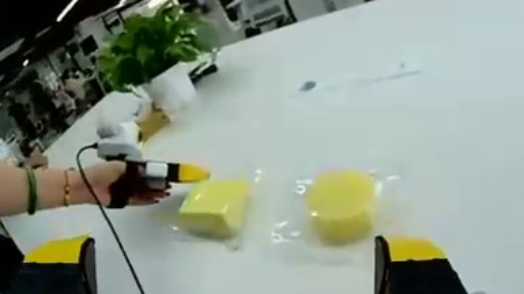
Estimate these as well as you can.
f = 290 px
The estimated depth of the square block from the camera is 0.36 m.
A gripper closing on the square block needs an opening of about 0.10 m.
